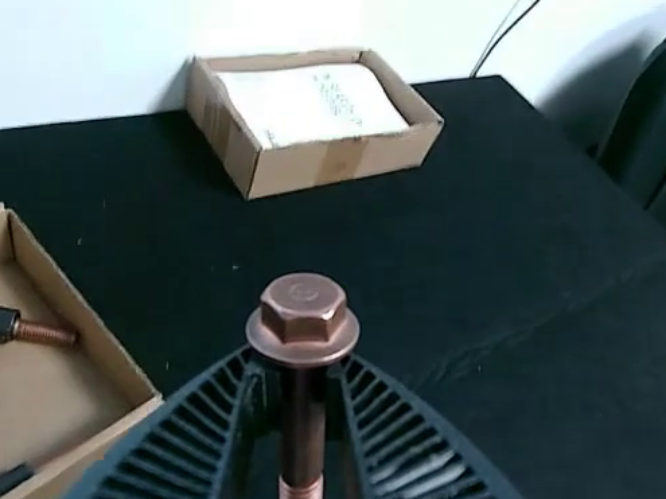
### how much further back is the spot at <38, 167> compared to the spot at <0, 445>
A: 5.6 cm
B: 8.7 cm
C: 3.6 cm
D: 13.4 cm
D

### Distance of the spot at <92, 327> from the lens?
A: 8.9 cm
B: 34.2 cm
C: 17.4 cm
B

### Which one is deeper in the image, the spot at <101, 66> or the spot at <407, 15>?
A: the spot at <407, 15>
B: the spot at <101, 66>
A

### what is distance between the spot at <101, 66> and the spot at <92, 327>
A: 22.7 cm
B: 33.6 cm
A

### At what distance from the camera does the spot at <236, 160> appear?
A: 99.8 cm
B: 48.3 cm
B

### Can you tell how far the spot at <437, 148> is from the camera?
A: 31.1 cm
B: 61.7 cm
B

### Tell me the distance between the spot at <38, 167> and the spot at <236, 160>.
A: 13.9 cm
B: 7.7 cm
A

